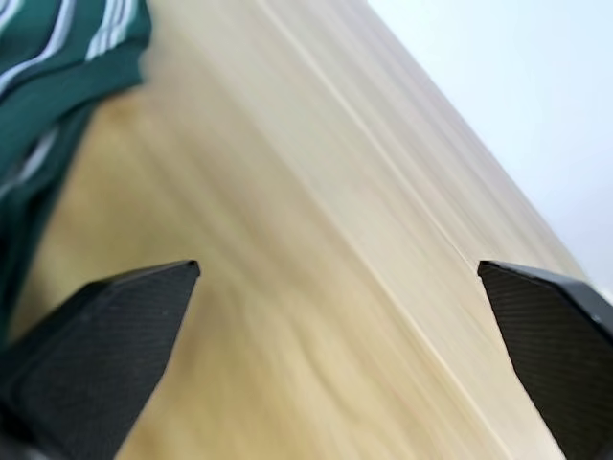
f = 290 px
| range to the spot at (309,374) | 12.9 centimeters |
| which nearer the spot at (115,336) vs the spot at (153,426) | The spot at (115,336) |
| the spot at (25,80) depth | 11.1 centimeters |
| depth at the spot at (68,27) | 13.6 centimeters |
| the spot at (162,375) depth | 9.4 centimeters |
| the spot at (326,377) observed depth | 13.3 centimeters |
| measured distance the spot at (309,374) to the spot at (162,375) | 6.0 centimeters |
